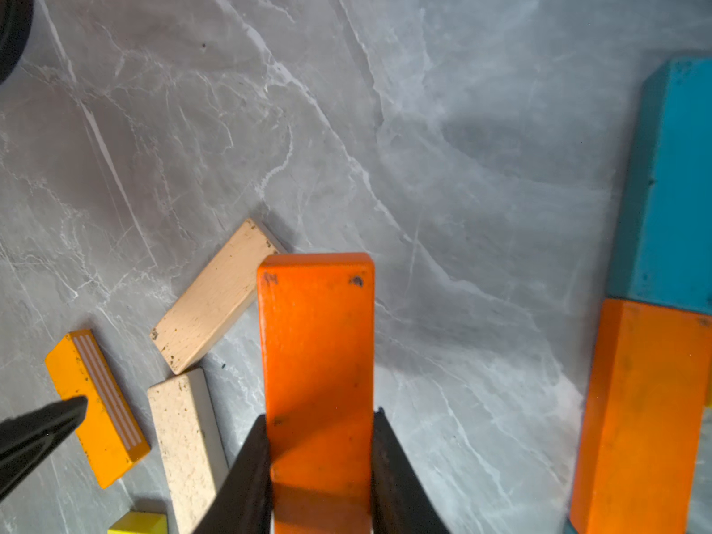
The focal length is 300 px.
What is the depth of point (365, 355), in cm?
8.2
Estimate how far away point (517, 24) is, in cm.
14.8
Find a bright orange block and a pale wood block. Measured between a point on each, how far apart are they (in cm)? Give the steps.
Bright orange block: at (110, 436), depth ≈ 18.1 cm
Pale wood block: at (218, 296), depth ≈ 16.6 cm
Gap in the image plane ≈ 10.6 cm
Depth gap = 18.1 - 16.6 = 1.5 cm
Total distance = sqrt(gap in the image plane^2 + depth gap^2) = sqrt(10.6^2 + 1.5^2) = 10.7 cm
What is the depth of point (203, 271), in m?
0.170
